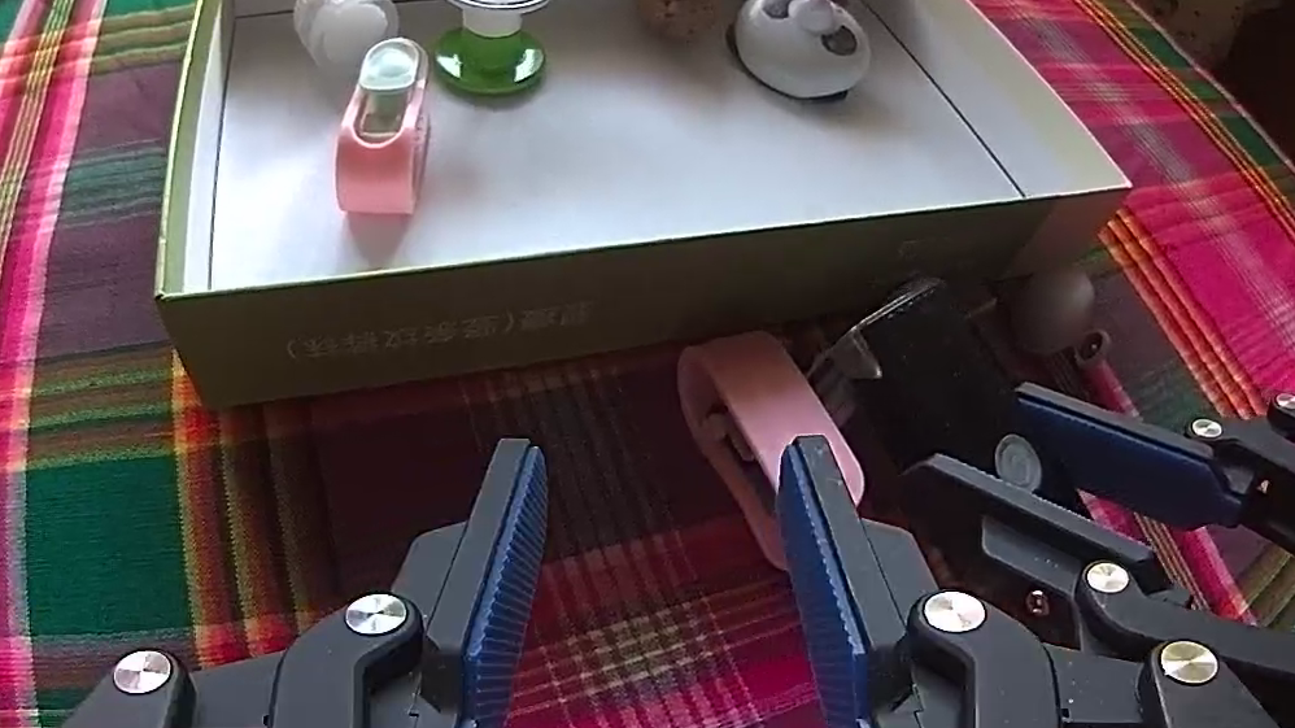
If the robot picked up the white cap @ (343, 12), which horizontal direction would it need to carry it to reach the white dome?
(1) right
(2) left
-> 1
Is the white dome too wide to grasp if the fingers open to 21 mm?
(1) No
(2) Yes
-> 2
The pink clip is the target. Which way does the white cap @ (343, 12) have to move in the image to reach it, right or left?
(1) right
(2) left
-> 1
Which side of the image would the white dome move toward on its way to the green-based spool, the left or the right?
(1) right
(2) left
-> 2
